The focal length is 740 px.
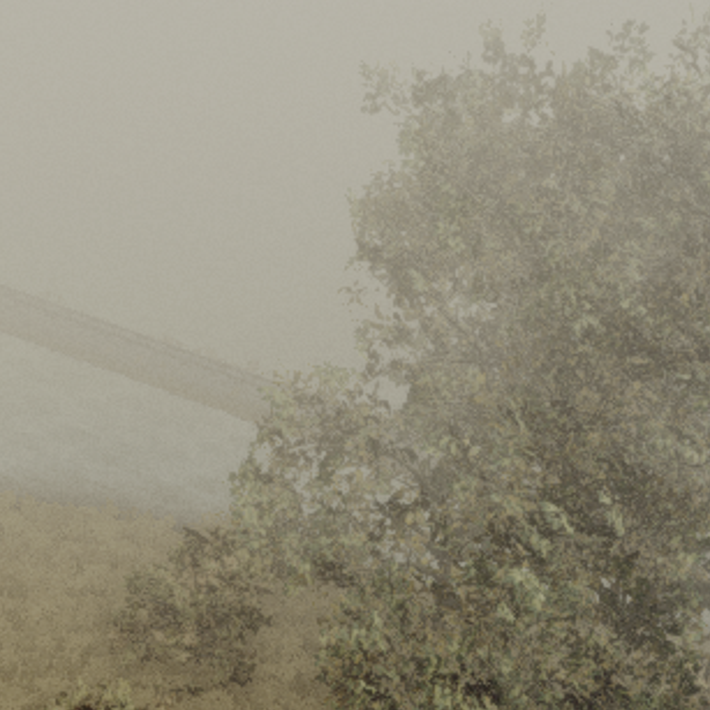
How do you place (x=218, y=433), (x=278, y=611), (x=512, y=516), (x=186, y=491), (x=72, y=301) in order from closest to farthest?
(x=512, y=516), (x=278, y=611), (x=186, y=491), (x=218, y=433), (x=72, y=301)

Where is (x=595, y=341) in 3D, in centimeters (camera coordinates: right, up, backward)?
(373, 24, -1115)

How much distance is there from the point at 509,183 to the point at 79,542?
47.8 feet

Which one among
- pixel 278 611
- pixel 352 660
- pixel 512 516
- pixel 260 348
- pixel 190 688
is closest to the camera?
pixel 512 516

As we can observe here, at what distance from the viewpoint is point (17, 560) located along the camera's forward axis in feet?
60.0

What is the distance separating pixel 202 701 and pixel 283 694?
221 centimetres

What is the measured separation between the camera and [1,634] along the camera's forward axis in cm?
1568

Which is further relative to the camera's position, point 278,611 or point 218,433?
point 218,433

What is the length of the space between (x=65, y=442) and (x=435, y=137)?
18.5 metres

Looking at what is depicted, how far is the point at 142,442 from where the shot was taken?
2842cm

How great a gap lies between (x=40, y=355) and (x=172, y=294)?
913 inches

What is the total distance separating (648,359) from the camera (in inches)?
428

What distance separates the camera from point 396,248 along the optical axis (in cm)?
1419

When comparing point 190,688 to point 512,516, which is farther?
point 190,688

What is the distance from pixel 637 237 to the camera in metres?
13.5

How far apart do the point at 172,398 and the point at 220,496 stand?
30.7ft

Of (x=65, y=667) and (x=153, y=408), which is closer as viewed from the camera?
(x=65, y=667)
